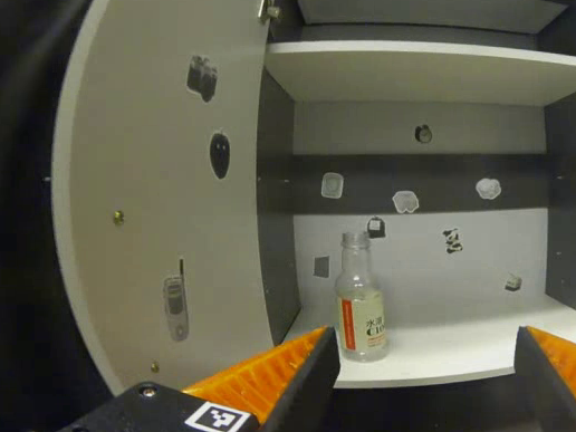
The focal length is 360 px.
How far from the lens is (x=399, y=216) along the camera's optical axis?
0.601m

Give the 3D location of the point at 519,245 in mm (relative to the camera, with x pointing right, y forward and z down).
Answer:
(417, 555, 72)

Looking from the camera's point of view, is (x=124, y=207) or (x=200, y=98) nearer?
(x=124, y=207)

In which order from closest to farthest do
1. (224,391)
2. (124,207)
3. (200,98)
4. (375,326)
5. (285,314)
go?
1. (224,391)
2. (124,207)
3. (200,98)
4. (375,326)
5. (285,314)

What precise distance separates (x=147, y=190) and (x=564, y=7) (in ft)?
2.147

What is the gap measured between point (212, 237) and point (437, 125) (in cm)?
47.4

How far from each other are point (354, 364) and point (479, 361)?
16.4cm

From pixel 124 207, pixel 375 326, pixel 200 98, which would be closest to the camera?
pixel 124 207

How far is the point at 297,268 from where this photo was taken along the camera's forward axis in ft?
2.137

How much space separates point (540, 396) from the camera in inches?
3.51

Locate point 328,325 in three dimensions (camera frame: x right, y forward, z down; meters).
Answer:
(0.057, 0.588, 0.212)

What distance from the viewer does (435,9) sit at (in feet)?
1.557

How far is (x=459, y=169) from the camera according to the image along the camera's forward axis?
56.8cm

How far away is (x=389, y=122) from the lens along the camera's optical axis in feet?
1.938

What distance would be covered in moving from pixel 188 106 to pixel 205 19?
0.078m

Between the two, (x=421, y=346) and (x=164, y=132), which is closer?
(x=164, y=132)

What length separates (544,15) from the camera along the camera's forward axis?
0.400m

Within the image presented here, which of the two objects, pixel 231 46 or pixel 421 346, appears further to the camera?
pixel 421 346

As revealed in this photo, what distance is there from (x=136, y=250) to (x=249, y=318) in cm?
18.9

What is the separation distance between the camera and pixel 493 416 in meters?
0.447

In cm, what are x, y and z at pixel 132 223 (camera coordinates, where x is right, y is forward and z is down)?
(-8.8, 18.5, 0.7)

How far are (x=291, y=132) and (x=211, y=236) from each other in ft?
1.284

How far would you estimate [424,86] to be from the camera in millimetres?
484
